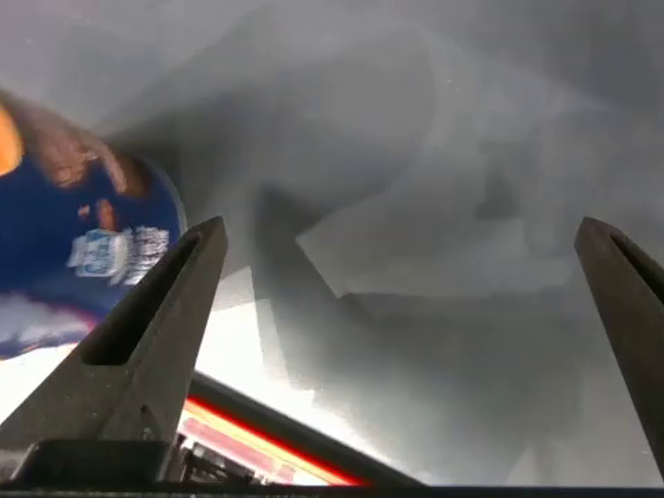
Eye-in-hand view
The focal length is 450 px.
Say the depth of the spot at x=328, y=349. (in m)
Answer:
approximately 0.139 metres
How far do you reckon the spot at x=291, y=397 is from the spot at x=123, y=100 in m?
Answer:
approximately 0.112 metres
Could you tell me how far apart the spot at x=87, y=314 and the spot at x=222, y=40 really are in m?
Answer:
approximately 0.097 metres
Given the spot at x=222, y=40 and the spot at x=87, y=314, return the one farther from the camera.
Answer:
the spot at x=222, y=40
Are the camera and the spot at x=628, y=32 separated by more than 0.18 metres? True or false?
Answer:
false
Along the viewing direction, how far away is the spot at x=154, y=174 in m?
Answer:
approximately 0.145 metres
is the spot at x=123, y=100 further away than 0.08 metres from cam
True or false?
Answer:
true
